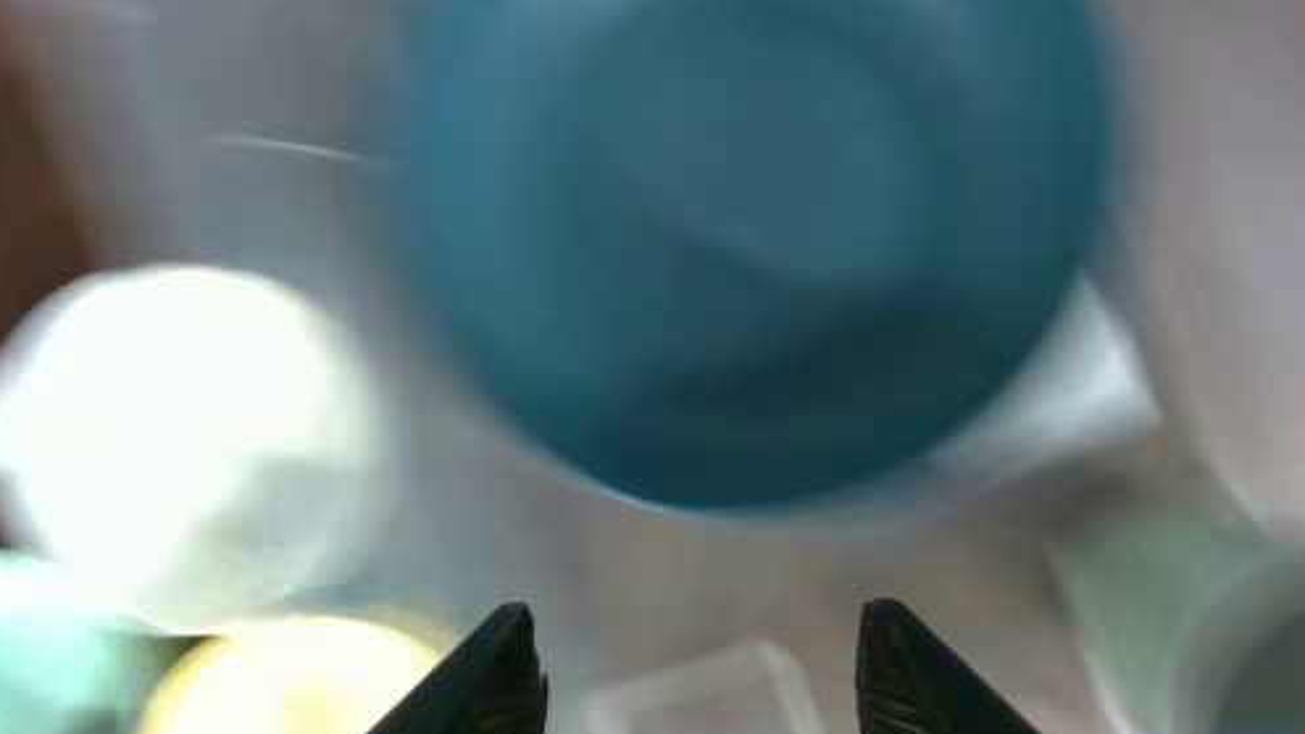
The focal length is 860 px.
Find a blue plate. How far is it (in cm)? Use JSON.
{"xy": [753, 185], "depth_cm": 27.4}
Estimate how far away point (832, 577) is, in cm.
30.3
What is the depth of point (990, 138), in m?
0.250
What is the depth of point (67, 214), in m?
0.317
